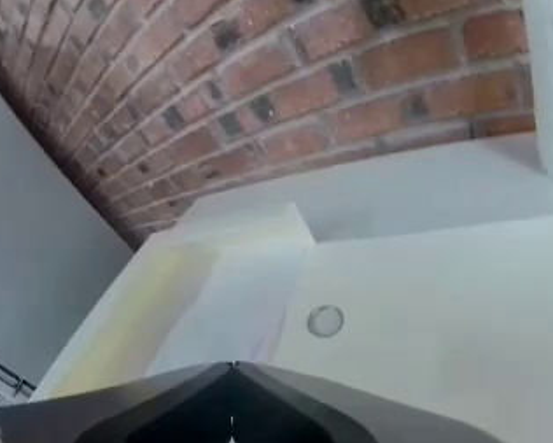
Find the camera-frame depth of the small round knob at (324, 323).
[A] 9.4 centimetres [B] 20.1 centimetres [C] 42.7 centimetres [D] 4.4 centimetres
[B]
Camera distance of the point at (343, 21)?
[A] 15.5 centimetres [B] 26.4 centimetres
[B]
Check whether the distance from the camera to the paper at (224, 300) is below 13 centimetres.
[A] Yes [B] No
[B]
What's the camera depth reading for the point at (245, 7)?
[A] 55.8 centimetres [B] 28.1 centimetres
[B]
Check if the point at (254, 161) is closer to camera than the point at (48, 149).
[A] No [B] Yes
[B]
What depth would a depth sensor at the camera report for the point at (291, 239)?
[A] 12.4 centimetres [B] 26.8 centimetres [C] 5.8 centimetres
[B]
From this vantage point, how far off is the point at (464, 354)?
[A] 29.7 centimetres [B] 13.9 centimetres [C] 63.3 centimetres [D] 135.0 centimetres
[B]
